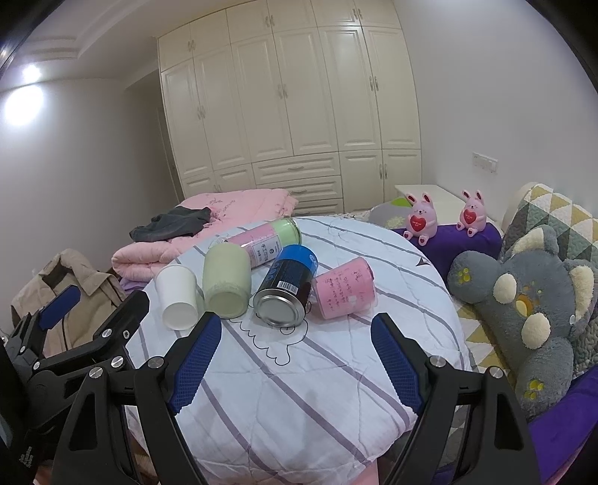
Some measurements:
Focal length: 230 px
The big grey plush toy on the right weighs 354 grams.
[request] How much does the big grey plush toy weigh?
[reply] 354 grams
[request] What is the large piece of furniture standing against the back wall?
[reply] It is a white wardrobe with many doors and some drawers.
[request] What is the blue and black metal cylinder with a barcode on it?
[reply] Can
[request] Does the round table at (299, 410) appear closer to the camera than the pink cup at (344, 289) in this picture? Return a boolean.
[reply] true
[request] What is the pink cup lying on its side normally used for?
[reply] Holding drinks
